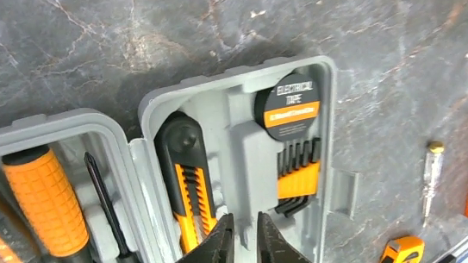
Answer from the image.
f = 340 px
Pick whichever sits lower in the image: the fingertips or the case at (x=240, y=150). The fingertips.
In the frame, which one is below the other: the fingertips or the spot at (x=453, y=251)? The spot at (x=453, y=251).
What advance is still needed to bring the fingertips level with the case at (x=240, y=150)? 6.2 cm.
